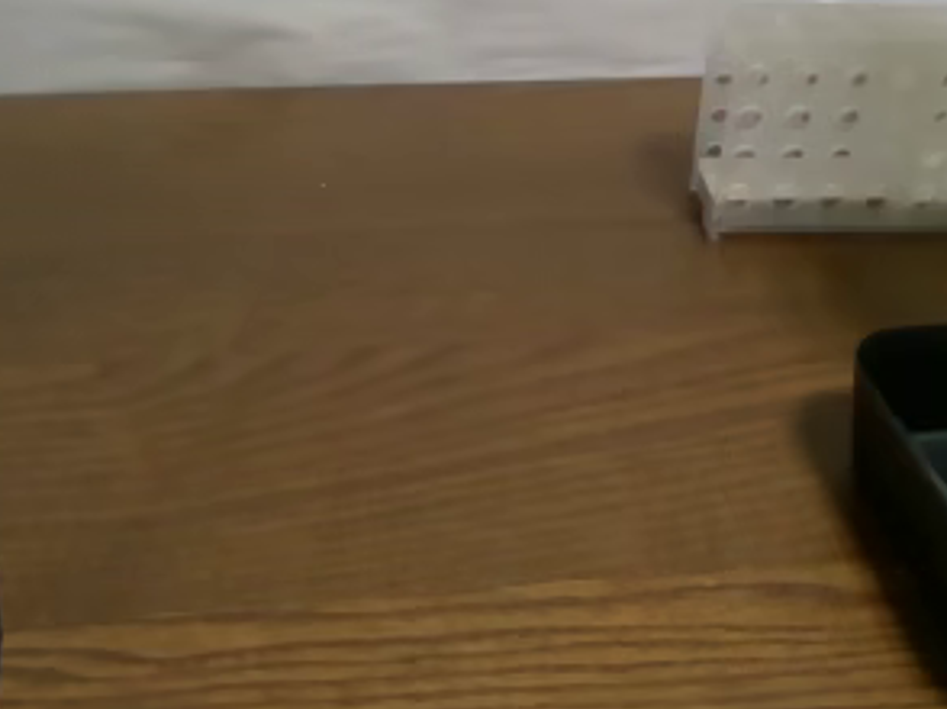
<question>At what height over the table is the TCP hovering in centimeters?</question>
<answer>17.0 cm</answer>
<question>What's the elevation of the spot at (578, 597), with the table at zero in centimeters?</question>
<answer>0.0 cm</answer>
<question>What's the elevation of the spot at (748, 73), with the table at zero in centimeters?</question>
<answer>8.1 cm</answer>
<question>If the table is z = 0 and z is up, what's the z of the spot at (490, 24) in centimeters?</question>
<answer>3.5 cm</answer>
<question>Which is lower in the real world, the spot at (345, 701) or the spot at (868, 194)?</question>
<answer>the spot at (345, 701)</answer>
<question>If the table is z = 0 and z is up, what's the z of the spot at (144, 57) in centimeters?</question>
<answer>1.9 cm</answer>
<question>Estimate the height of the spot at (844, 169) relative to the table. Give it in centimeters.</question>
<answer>3.4 cm</answer>
